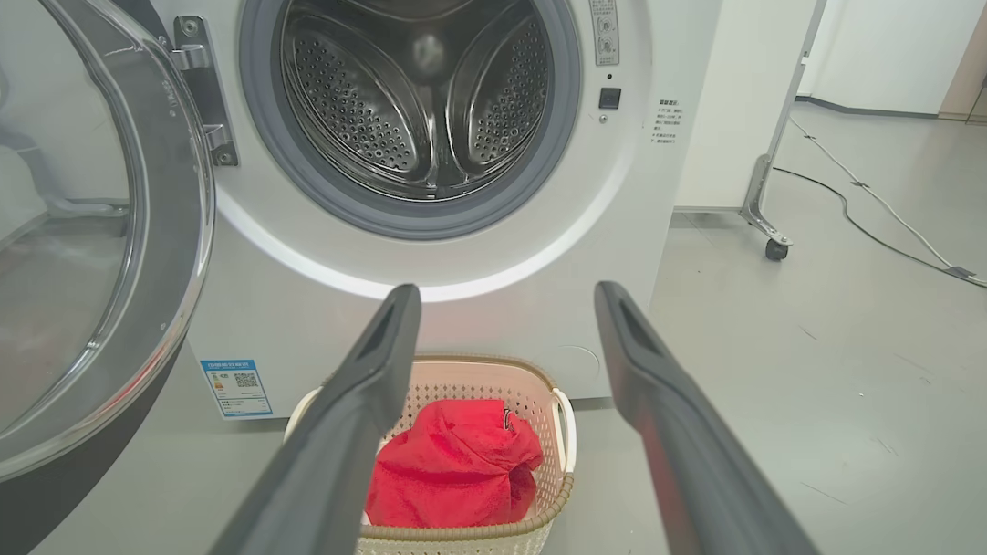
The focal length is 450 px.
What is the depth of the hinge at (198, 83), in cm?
39.4
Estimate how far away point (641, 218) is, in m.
0.51
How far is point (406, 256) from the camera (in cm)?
52.3
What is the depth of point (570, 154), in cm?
47.7
